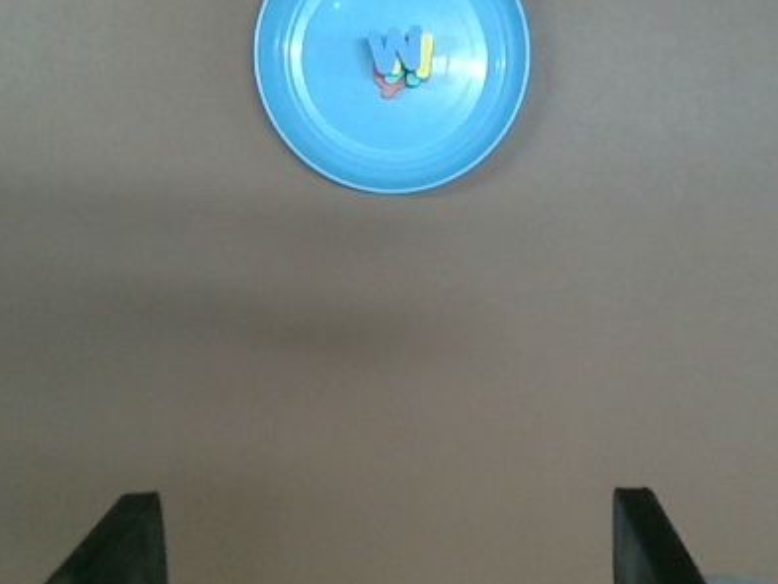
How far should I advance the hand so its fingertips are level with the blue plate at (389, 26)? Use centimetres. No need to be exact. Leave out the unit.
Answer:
42
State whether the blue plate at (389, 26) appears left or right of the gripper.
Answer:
left
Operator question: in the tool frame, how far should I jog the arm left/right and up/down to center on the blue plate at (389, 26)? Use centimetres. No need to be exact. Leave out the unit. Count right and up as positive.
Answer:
-2, 16
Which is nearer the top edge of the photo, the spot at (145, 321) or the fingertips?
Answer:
the spot at (145, 321)
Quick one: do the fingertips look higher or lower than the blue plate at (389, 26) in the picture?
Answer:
lower
